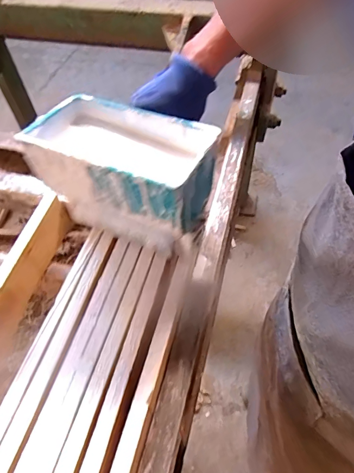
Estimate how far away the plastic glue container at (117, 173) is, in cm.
39.0
